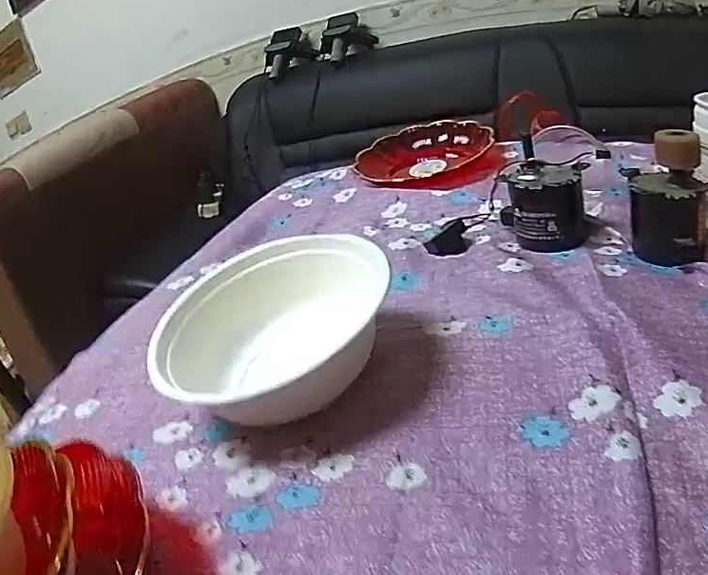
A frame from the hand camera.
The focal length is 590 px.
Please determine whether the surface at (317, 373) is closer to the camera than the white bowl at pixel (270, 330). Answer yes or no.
Yes.
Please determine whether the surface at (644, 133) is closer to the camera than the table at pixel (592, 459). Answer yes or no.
No.
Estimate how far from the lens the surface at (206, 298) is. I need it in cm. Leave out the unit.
38.6
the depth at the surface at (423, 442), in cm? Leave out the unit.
28.0
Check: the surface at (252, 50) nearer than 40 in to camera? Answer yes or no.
No.
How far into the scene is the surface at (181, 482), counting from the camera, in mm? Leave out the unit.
303
